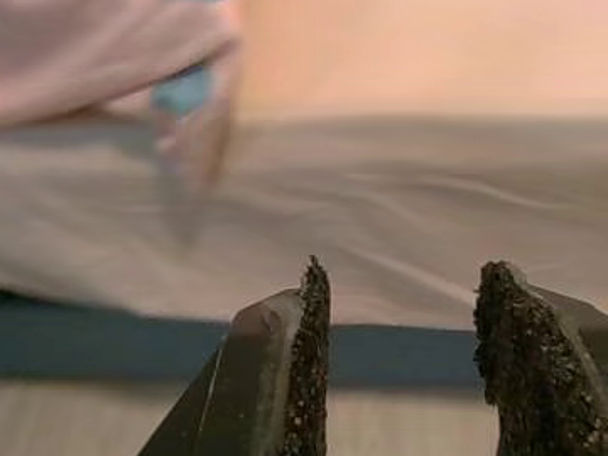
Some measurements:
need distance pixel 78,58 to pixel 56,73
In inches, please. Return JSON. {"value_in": 0.8}
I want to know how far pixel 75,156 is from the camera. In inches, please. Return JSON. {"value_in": 19.1}
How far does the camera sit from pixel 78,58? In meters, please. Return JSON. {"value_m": 0.427}
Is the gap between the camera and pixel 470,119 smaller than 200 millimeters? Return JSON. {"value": false}
